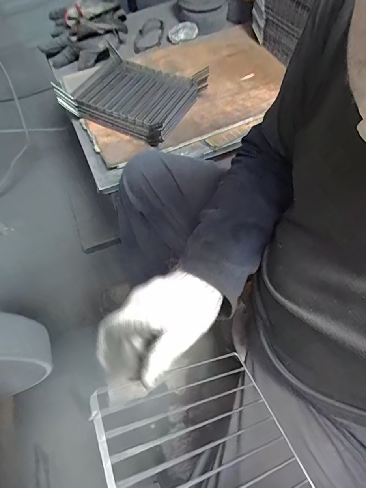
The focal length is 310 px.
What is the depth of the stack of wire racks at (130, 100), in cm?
74.8
